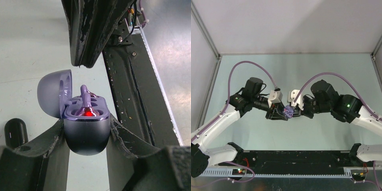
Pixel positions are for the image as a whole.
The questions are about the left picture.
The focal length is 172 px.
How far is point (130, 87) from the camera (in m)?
0.41
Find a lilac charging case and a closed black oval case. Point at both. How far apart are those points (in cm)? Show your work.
Lilac charging case: at (86, 137), depth ≈ 9.2 cm
Closed black oval case: at (16, 133), depth ≈ 31.8 cm
Offset across the image ≈ 14.6 cm
Depth offset = 31.8 − 9.2 = 22.6 cm
Distance = √(offset across the image² + depth offset²) = √(14.6² + 22.6²) = 26.9 cm
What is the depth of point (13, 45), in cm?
42.0
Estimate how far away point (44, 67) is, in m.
0.41
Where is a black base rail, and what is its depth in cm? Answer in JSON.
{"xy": [128, 87], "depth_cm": 41.1}
